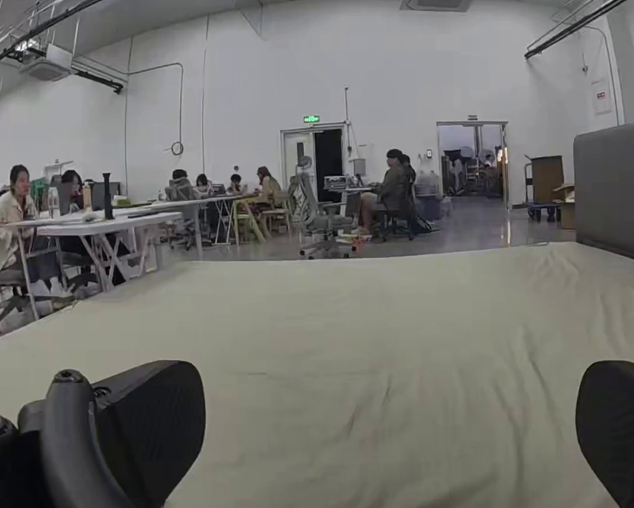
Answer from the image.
**Please estimate how far point column 104, row 98 lies from point column 197, row 103. (in metres) Just the number.**
3.21

**Please estimate how far point column 530, row 227 lies from point column 320, row 127. (in metres) Just the number.**
4.82

**Please estimate how far point column 473, row 456 lies from point column 279, row 335. (in metres) Just the number.**
0.52

**is point column 354, row 363 nearer to camera compared to point column 197, row 103**
Yes.

**how far behind point column 473, row 456, depth-wise, is point column 279, row 335? (in metres) Just the number.**
0.44

**Determine whether point column 530, row 227 is positioned at a distance of less than 2 m from the camera.**
No.

**How far from the camera would you say point column 320, row 127 is? (in metres) Just the number.**
6.97

**Need depth of point column 104, row 98 from the camera. (in metres) Just the number.**
7.52

